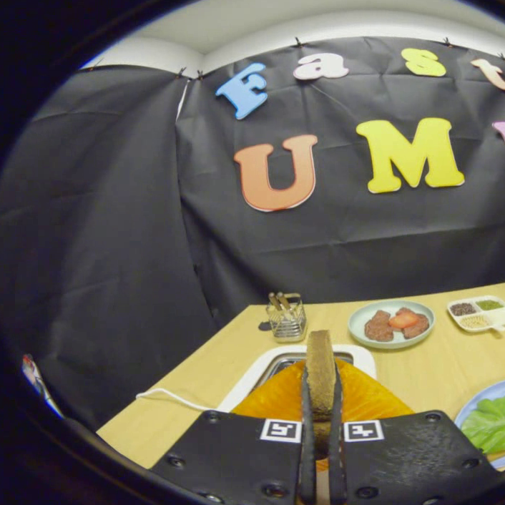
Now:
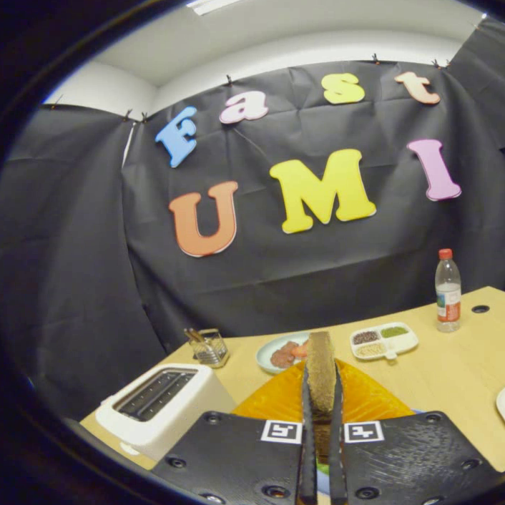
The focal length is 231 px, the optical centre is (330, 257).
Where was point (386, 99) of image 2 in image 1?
[466, 79]
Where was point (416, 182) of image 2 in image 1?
[501, 160]
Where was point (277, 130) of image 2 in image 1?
[361, 90]
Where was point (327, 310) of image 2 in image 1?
[408, 279]
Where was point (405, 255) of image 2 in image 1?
[488, 230]
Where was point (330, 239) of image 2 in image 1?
[416, 205]
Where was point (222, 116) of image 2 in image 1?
[296, 73]
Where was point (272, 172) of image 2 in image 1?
[359, 129]
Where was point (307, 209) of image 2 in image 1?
[396, 170]
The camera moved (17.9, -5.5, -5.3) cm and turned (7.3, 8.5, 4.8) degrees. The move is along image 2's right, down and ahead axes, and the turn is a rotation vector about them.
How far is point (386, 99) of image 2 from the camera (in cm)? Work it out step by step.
Match in image 1: (466, 79)
Lens distortion: too large to triangulate
Depth ≈ 76.9 cm
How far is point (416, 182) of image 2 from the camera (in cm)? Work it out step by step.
Match in image 1: (501, 160)
Lens distortion: too large to triangulate
Depth ≈ 80.0 cm
